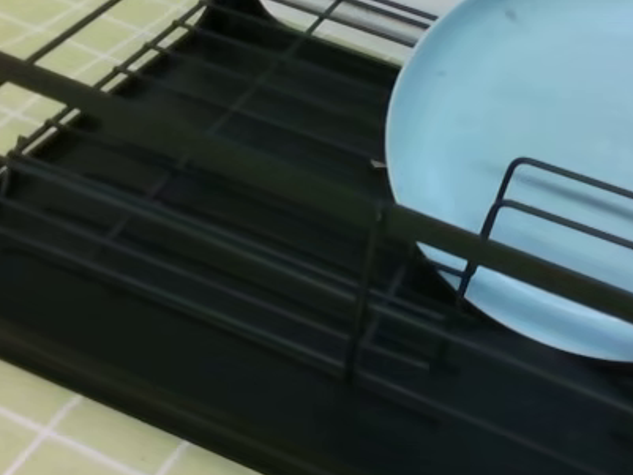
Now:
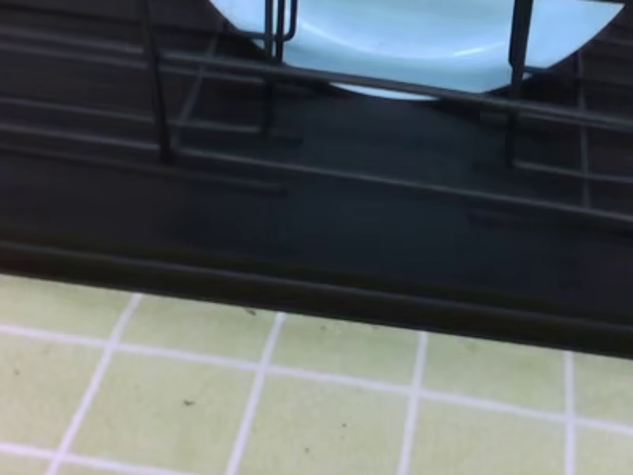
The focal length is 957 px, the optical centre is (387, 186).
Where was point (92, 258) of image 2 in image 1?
[268, 452]
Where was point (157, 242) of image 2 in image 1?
[322, 448]
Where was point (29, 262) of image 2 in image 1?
[216, 440]
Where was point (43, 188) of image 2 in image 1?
[239, 372]
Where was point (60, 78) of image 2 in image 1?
[269, 265]
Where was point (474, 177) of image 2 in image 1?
[606, 449]
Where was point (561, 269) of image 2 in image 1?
out of view
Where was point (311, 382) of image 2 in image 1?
out of view
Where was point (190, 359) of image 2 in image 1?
out of view
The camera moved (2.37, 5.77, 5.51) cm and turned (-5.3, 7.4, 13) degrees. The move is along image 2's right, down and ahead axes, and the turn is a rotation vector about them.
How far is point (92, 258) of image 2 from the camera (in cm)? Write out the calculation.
Same point in image 1: (268, 452)
Lens distortion: small
Corrected for the turn = (268, 452) rotated by (5.3, -7.4, -13) degrees = (198, 397)
Shift in y = 397 − 258 = 139 px
Pixels from centre = 397 − 186 = 211 px
Depth = (focal length × move down − pixels from centre × move ahead) ÷ shift = (957 × 5.77 − 211 × 5.51) ÷ 139 = (5521.89 − 1162.61) ÷ 139 = 4359.28 ÷ 139 = 31.4 cm
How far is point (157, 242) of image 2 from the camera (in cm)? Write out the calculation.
Same point in image 1: (322, 448)
Lens distortion: small
Corrected for the turn = (322, 448) rotated by (5.3, -7.4, -13) degrees = (250, 380)
Shift in y = 380 − 242 = 138 px
Pixels from centre = 380 − 186 = 194 px
Depth = (focal length × move down − pixels from centre × move ahead) ÷ shift = (957 × 5.77 − 194 × 5.51) ÷ 138 = (5521.89 − 1068.94) ÷ 138 = 4452.95 ÷ 138 = 32.3 cm
